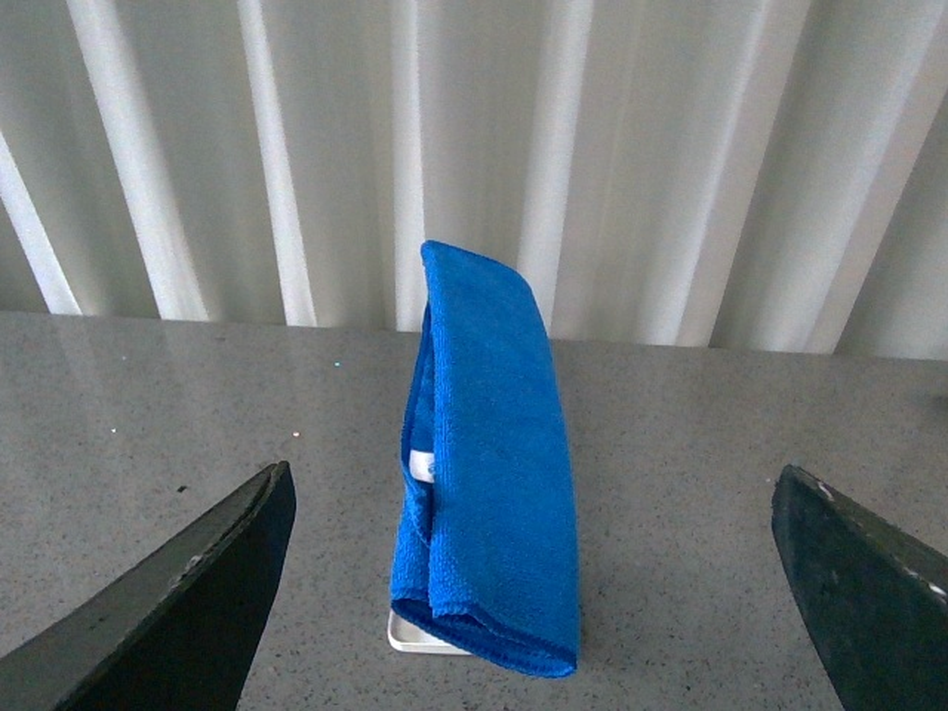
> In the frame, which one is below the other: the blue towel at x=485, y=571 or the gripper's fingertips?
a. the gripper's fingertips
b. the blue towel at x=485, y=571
b
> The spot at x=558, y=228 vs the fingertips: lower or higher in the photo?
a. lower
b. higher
b
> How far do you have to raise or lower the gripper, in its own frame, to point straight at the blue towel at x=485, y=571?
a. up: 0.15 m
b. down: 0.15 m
b
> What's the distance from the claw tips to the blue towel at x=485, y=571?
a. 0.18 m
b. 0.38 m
a
